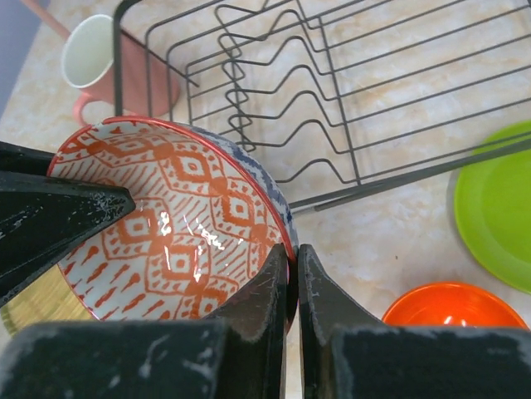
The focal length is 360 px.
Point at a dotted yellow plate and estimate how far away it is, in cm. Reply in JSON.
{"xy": [46, 302], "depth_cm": 42.5}
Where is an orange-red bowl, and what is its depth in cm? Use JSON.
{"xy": [442, 303], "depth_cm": 27.3}
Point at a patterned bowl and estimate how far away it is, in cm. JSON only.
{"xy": [161, 268], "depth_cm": 17.8}
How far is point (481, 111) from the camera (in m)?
0.34
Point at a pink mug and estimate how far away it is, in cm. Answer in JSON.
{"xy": [88, 50], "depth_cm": 38.7}
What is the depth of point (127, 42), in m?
0.36
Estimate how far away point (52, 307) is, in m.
0.42
